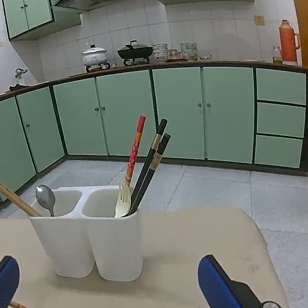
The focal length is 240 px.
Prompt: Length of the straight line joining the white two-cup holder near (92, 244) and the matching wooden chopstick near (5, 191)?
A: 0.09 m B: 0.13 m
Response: B

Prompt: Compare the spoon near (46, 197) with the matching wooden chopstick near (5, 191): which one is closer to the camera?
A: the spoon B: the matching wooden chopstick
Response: B

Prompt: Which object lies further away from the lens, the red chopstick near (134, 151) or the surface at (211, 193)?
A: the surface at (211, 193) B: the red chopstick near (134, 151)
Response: A

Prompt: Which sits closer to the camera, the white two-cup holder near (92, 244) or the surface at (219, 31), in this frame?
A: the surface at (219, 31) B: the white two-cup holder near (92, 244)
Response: B

